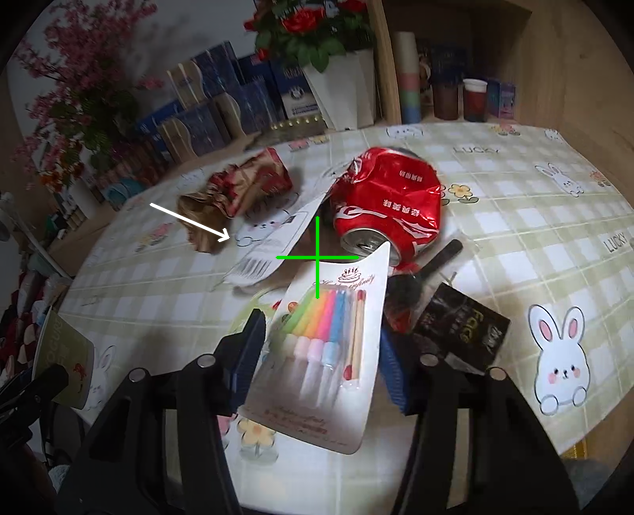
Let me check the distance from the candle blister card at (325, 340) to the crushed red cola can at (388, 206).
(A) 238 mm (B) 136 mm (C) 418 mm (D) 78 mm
(B) 136 mm

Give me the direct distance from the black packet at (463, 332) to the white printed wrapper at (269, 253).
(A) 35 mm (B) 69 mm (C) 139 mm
(C) 139 mm

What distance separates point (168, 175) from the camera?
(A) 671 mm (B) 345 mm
(A) 671 mm

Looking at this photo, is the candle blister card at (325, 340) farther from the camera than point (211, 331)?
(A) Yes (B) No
(B) No

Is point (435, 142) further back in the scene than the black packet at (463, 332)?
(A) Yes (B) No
(A) Yes

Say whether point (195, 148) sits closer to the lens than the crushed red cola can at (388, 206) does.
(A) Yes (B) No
(B) No

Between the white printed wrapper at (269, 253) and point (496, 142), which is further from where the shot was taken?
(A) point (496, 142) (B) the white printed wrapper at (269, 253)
(A) point (496, 142)

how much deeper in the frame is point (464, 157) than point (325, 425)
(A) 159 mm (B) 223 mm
(B) 223 mm

